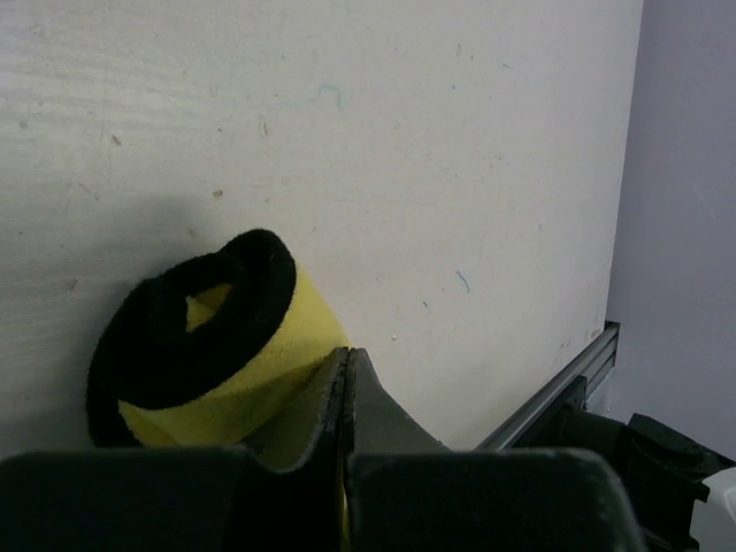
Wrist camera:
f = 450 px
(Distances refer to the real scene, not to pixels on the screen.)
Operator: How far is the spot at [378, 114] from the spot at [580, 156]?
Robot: About 321 millimetres.
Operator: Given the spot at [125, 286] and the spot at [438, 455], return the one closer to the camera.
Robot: The spot at [438, 455].
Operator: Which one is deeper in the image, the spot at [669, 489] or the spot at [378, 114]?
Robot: The spot at [669, 489].
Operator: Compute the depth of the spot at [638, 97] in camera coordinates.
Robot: About 620 millimetres.
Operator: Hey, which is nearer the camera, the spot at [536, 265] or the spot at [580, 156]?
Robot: The spot at [536, 265].
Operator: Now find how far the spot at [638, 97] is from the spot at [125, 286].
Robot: About 709 millimetres.
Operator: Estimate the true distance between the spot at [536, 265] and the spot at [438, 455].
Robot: About 379 millimetres.
